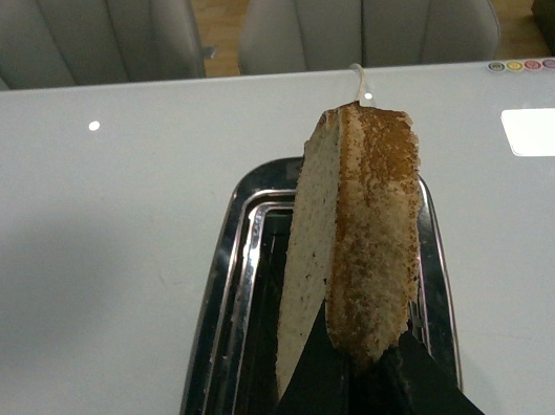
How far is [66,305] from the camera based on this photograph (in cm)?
49.9

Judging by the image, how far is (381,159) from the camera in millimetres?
83

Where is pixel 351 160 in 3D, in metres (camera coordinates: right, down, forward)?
(0.015, -0.009, 0.083)

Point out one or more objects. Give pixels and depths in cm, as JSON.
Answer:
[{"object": "cream toaster", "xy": [227, 289], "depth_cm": 26.4}, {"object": "bread", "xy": [357, 226], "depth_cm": 7.8}]

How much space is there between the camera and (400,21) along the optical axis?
794mm

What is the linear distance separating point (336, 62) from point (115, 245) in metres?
0.58

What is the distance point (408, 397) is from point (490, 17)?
82.2 centimetres

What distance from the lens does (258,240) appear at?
0.29 meters

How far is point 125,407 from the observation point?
16.61 inches

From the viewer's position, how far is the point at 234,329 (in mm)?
249

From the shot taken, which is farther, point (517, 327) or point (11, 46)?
point (11, 46)

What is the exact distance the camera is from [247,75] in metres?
0.71

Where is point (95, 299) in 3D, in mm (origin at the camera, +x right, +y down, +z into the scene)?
(-211, 107, 499)

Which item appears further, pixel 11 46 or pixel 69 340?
pixel 11 46

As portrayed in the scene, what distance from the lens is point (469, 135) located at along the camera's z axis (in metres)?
0.57

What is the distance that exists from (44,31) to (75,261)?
2.109 ft

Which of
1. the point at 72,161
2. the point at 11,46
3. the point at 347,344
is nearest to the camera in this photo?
the point at 347,344

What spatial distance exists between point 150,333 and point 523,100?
597 millimetres
